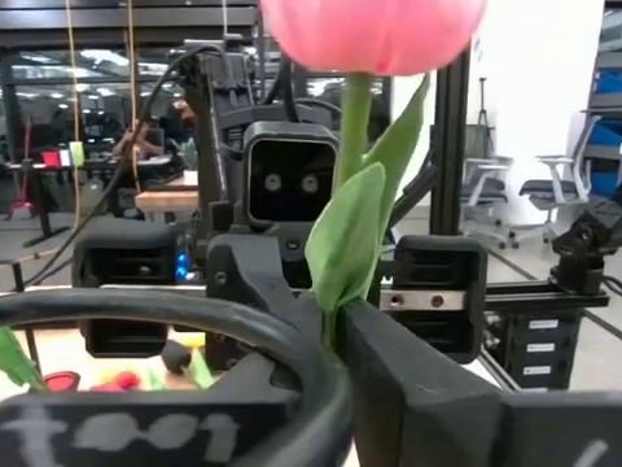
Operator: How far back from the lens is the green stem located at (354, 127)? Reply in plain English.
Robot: 0.091m, roughly.
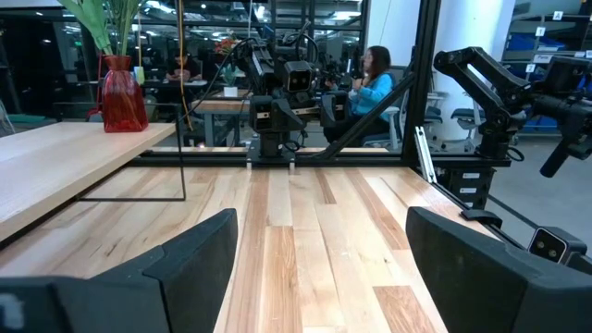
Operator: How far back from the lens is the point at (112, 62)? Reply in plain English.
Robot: 0.436m, roughly.
